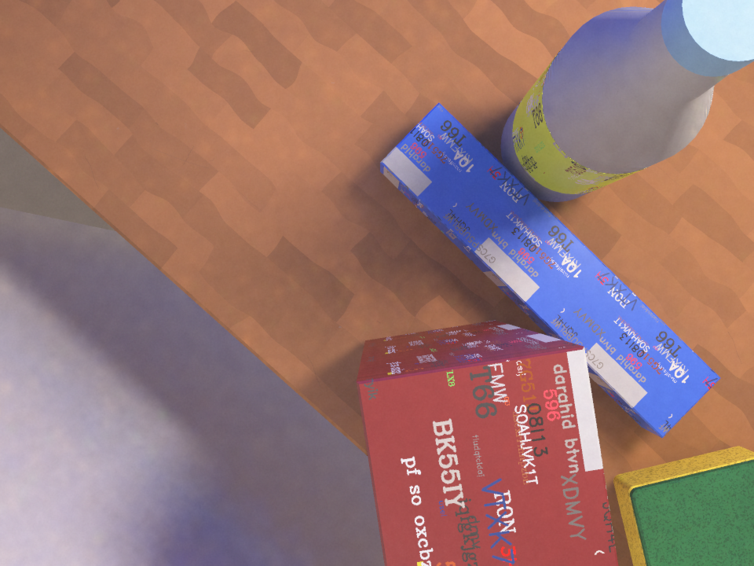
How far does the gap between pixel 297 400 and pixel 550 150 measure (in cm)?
66.9

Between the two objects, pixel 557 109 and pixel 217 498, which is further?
pixel 217 498

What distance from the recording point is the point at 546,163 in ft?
1.243

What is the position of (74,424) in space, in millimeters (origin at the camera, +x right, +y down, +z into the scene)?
(-157, 74, 444)

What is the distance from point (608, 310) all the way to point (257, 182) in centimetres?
19.5

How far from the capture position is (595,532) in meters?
0.260

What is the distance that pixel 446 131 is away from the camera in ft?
1.391

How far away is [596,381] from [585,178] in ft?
0.438

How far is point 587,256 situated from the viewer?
42.4 cm

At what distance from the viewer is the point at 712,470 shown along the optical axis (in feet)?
1.394

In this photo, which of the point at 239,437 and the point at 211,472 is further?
the point at 239,437

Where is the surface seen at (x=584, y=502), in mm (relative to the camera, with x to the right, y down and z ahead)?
(63, 67, 260)

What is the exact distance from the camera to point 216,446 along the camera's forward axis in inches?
23.56

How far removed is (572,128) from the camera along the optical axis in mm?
318

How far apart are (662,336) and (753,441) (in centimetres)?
9.1

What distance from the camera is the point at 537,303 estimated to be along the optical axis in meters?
0.424

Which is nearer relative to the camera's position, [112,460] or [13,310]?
[112,460]
